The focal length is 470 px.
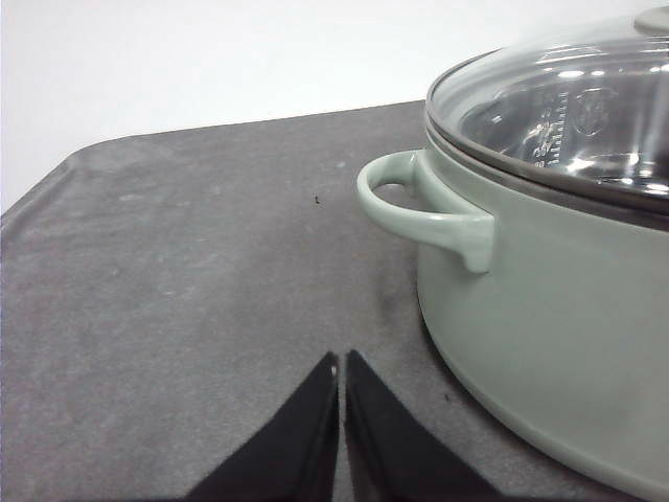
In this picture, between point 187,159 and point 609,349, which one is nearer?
point 609,349

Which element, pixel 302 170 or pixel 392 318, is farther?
pixel 302 170

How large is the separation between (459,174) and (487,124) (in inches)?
4.14

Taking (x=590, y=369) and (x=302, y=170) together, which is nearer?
(x=590, y=369)

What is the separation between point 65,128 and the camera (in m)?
0.724

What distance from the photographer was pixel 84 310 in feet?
1.199

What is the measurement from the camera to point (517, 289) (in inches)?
6.93

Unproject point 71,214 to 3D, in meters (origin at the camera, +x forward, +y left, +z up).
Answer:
(0.518, 0.299, 0.038)

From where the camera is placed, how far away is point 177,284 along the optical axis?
380mm

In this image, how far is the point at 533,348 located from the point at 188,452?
0.182 metres

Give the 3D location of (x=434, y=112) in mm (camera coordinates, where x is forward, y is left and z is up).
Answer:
(224, -41, 65)

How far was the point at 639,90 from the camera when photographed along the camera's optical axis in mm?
301

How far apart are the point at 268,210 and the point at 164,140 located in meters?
0.333

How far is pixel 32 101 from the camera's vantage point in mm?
702

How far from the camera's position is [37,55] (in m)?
0.671

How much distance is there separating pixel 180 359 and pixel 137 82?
1.764 ft

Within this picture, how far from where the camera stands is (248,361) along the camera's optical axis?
30.1 cm

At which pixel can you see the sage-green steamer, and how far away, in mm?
(544,314), 171 mm
